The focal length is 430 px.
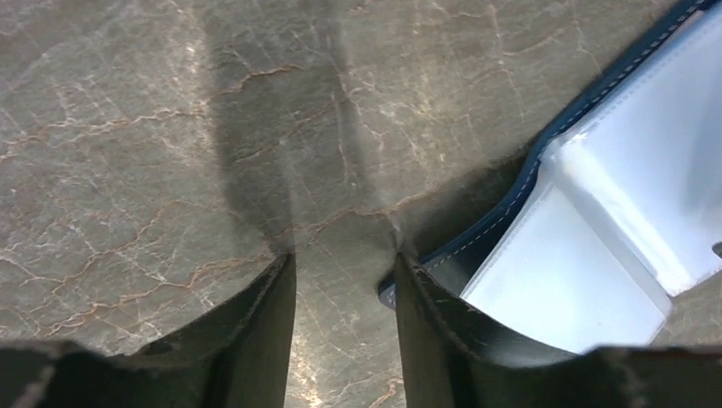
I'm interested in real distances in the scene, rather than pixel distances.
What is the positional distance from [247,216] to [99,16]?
0.067m

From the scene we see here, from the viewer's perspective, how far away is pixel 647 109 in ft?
0.432

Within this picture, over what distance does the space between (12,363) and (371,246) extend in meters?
0.122

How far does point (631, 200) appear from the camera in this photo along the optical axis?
0.147 m

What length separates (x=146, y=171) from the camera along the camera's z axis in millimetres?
127

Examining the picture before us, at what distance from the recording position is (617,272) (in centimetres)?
15.9

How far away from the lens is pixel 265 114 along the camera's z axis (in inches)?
4.89

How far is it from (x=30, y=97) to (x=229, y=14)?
0.191 ft

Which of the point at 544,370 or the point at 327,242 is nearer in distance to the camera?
the point at 544,370

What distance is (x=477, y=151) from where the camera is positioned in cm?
14.0

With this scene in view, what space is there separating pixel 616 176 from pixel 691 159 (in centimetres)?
2.5

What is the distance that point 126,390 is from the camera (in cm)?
4.6

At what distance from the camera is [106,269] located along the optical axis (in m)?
0.141

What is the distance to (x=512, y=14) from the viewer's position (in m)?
0.121

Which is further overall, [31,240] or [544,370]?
[31,240]

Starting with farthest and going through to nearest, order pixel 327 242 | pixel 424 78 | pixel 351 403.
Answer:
pixel 351 403 > pixel 327 242 > pixel 424 78

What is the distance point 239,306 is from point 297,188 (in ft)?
0.161

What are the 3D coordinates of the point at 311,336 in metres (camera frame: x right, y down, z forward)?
(-0.020, 0.053, 0.169)

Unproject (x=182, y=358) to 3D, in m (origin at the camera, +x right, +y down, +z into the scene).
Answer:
(-0.028, 0.025, 0.067)

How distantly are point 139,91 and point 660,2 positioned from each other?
14.9 centimetres

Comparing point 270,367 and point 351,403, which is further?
point 351,403

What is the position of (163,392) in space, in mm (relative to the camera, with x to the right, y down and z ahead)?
(-24, 23, 51)

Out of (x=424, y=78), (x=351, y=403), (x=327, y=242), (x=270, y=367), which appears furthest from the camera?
(x=351, y=403)
